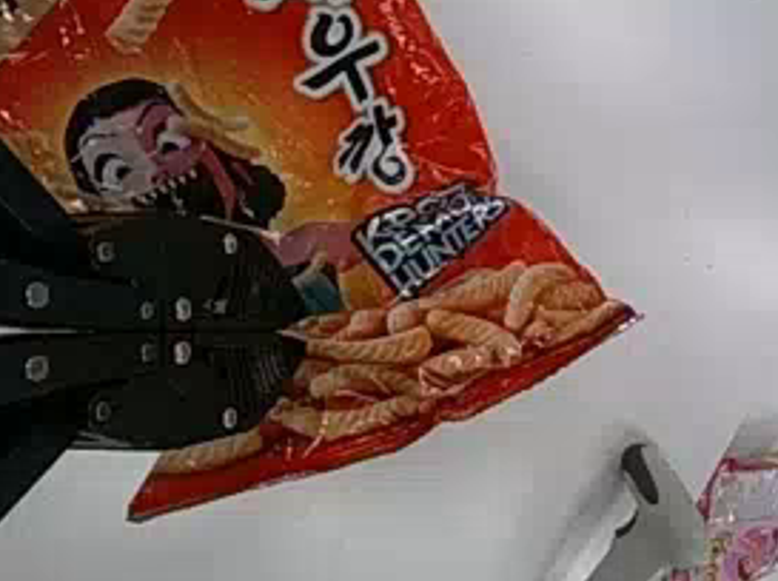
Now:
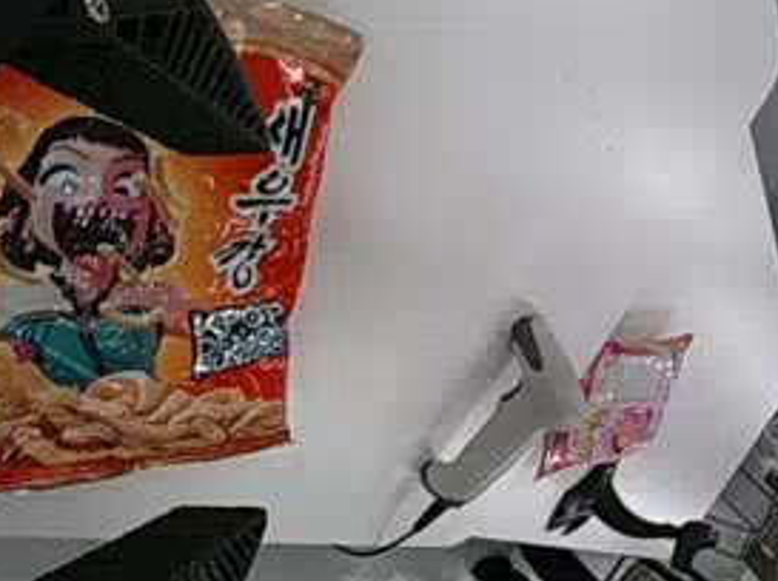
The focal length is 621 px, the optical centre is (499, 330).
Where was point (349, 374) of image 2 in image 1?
[460, 520]
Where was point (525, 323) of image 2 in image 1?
[636, 451]
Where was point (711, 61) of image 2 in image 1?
out of view
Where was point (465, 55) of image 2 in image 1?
[560, 202]
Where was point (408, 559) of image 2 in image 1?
out of view
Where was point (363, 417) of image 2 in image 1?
[475, 562]
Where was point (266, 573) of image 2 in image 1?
out of view
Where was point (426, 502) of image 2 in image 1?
out of view
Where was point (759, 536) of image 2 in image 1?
out of view
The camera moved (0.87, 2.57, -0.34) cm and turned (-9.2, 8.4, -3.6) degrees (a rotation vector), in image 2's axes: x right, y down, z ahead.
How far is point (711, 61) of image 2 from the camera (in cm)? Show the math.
Same point in image 1: out of view, so can't triangulate
Estimated depth ~ 52.8 cm
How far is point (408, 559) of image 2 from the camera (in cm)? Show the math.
Same point in image 1: out of view, so can't triangulate
Estimated depth ~ 215.6 cm
